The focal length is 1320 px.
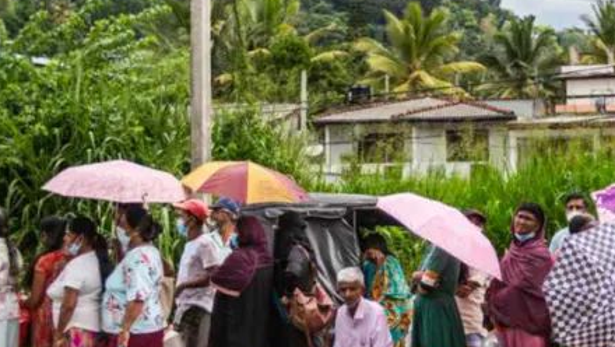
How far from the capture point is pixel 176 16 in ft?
156

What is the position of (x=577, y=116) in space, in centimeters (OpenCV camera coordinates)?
(791, -167, 3832)

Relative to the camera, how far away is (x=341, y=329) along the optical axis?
9.49 m

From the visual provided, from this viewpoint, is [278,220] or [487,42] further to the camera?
[487,42]

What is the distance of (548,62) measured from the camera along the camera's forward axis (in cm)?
6110

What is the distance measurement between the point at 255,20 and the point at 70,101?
111 feet

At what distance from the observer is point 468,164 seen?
18.8m

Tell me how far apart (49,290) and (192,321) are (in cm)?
150

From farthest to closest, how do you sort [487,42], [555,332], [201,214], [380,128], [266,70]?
[487,42] > [266,70] > [380,128] > [201,214] > [555,332]

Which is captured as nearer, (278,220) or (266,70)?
(278,220)

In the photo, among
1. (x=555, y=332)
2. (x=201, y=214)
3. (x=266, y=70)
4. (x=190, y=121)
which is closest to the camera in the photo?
(x=555, y=332)

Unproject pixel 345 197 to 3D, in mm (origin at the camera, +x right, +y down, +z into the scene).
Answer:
(355, 225, 12196)

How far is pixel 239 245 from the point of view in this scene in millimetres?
9872

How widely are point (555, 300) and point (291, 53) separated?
38.4 meters

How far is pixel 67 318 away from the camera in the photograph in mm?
9426

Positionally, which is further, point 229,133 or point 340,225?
point 229,133

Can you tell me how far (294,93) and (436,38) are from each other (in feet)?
30.5

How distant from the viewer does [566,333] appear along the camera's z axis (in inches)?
346

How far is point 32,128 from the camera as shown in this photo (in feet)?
52.9

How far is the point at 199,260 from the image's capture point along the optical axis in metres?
10.6

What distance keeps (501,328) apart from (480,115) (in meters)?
27.7

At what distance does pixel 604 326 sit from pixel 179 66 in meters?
10.9

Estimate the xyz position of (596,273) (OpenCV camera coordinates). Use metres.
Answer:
(1.94, 0.67, 8.75)
